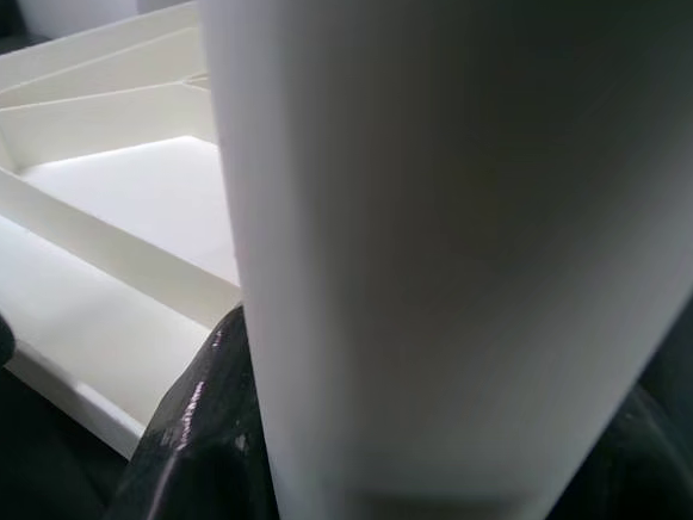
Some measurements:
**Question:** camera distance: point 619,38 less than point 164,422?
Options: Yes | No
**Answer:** Yes

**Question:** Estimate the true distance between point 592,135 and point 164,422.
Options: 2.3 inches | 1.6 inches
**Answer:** 2.3 inches

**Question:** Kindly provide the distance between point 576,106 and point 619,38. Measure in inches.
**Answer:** 0.2 inches

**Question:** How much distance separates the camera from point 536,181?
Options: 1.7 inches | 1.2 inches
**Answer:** 1.7 inches

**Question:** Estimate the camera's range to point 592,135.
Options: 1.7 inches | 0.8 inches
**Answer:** 1.7 inches

